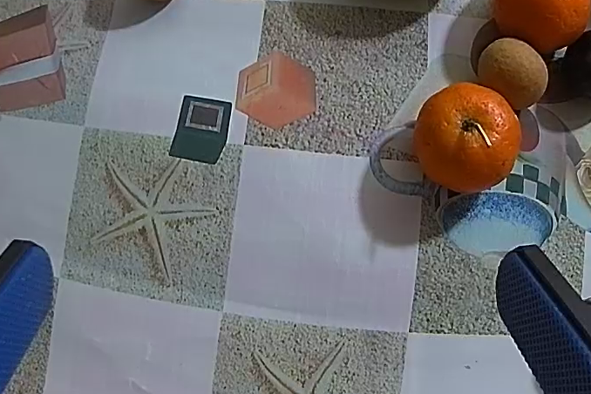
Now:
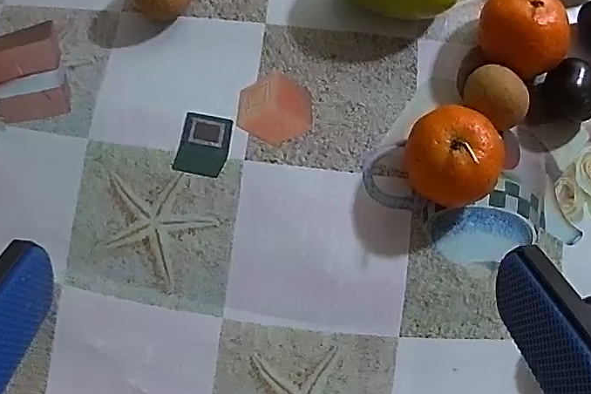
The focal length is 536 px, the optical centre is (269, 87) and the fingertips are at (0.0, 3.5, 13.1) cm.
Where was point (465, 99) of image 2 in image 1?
[478, 76]
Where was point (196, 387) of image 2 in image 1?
[196, 385]
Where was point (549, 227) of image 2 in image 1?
[571, 214]
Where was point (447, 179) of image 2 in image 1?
[458, 163]
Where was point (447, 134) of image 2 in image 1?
[458, 115]
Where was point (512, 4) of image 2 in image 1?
out of view
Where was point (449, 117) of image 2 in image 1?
[460, 96]
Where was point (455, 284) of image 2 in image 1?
[469, 276]
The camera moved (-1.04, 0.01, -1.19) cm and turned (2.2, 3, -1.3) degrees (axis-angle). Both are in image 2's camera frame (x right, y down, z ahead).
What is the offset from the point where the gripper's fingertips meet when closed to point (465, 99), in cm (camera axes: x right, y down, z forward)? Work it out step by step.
Same point in image 1: (478, 76)
Lens distortion: too large to triangulate
Depth ≈ 19.9 cm
Right of the camera ≈ 7.6 cm
Down from the camera ≈ 0.5 cm
From the fingertips = (right, down, depth) − fingertips = (7.6, 0.5, 19.9) − (0.0, 3.5, 13.1) = (7.6, -3.0, 6.8) cm
Between the fingers? no
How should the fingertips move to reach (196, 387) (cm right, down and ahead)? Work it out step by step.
Same point in image 1: (196, 385)
Lens distortion: significant, but it mostly cancels in the depth
With the camera's turn undone = (196, 385) rotated by (-2.2, -3, 1.3) degrees = (158, 413)
Shift in x = 158 − 196 = -38 px
Pixels from centre = 158 − 269 = -111 px
Depth = (focal length × move right − pixels from centre × move ahead) / shift = (536 × (-1.04) − (-111) × (-1.19)) / (-38) = (-557.44 − 132.09) / (-38) = -689.53 / (-38) = 18.1 cm
Right of the camera ≈ -2.8 cm
Down from the camera ≈ 11.4 cm
From the fingertips = (right, down, depth) − fingertips = (-2.8, 11.4, 18.1) − (0.0, 3.5, 13.1) = (-2.8, 7.9, 5.0) cm
Between the fingers? no
